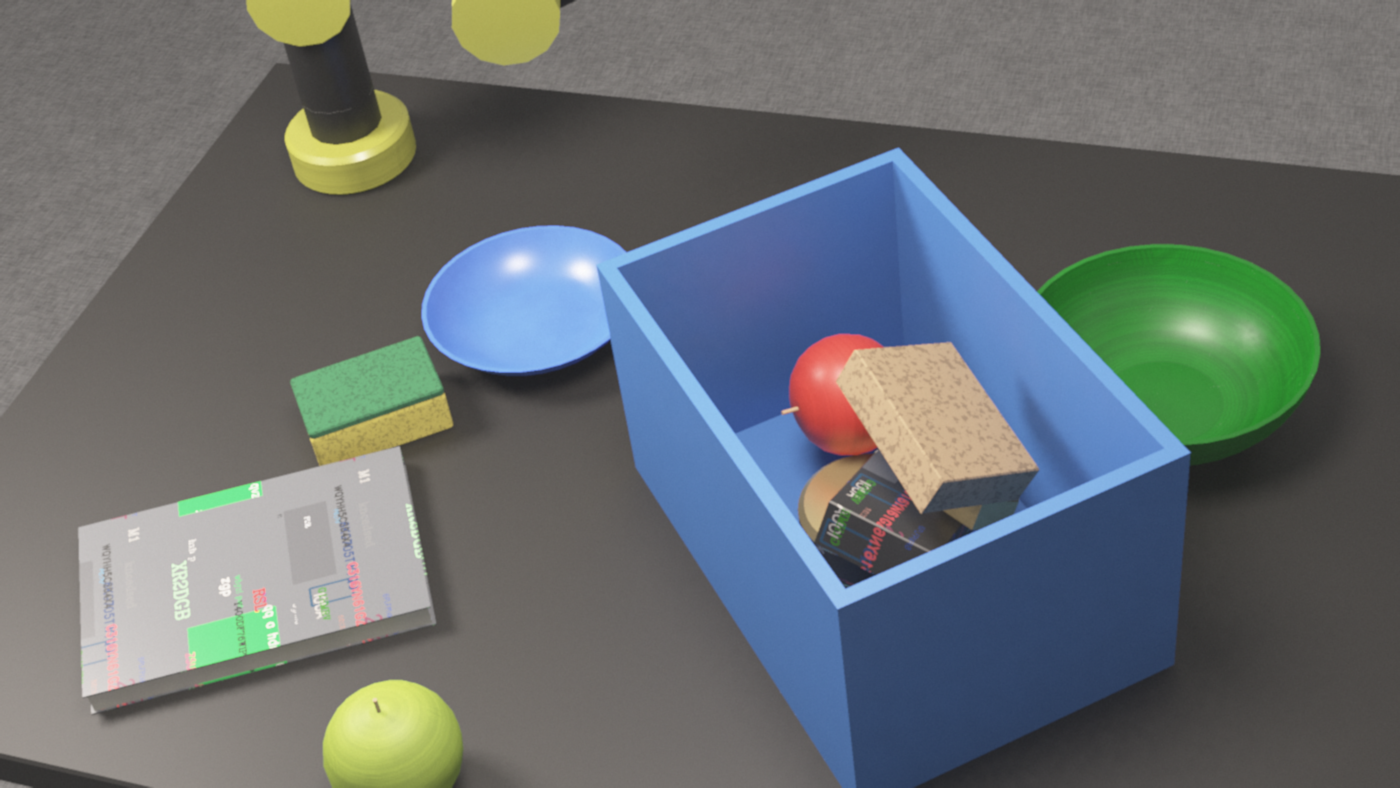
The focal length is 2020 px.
In the real scene, the spot at (717, 243) and the box at pixel (936, 426) are separated by nineteen centimetres, point to point.
From the lens, the box at pixel (936, 426) is about one hundred nine centimetres away.
The sponge at pixel (372, 402) has a depth from the camera of one hundred thirty-one centimetres.
The estimated depth of the bowl at pixel (1194, 339) from the camera is one hundred thirty centimetres.
The estimated distance from the sponge at pixel (372, 402) to the bowl at pixel (1194, 339) is fifty-three centimetres.
In camera coordinates, the spot at (398, 647) has a depth of one hundred twenty centimetres.
